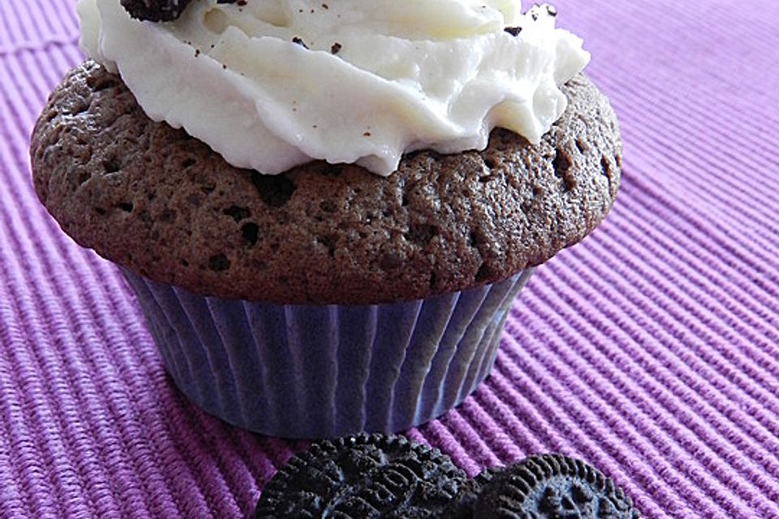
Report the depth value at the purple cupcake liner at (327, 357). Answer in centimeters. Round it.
Approximately 25 cm
